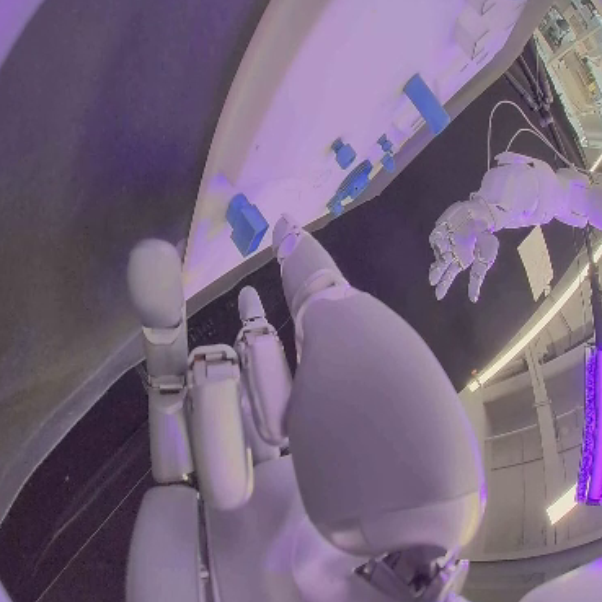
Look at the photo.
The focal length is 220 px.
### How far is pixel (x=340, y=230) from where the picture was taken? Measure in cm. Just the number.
107.3

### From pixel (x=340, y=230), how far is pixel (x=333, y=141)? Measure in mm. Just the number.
977

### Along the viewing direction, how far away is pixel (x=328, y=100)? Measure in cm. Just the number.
8.9

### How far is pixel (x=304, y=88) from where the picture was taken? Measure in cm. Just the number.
7.3

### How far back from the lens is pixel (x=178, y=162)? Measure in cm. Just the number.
8.1

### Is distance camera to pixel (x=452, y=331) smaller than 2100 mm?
yes

